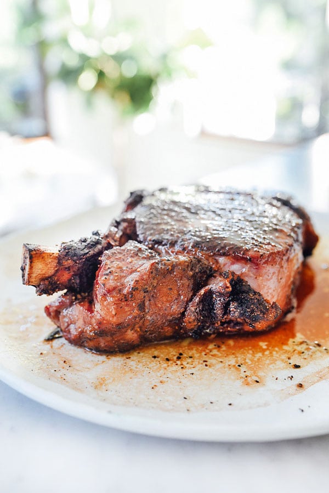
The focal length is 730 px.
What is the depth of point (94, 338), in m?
0.396
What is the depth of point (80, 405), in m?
0.343
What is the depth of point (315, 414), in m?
0.345
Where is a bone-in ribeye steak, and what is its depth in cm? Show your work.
Pixel: (180, 268)
Opposite edges: (39, 293), (316, 236)
Size in the image = √((316 - 39)² + (293 - 236)²) = 283 px
Actual size ≈ 16.0 cm
Distance = focal length × actual size / size in the image = 730 × 16.0 / 283 = 41.3 cm
